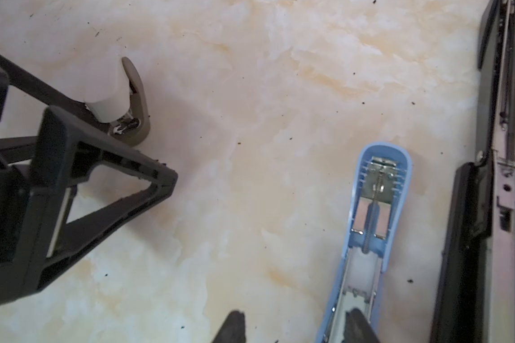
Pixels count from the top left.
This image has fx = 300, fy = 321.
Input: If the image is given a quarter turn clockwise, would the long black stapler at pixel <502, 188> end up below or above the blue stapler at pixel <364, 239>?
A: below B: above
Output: A: below
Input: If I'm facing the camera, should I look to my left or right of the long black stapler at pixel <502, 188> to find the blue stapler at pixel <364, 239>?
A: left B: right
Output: B: right
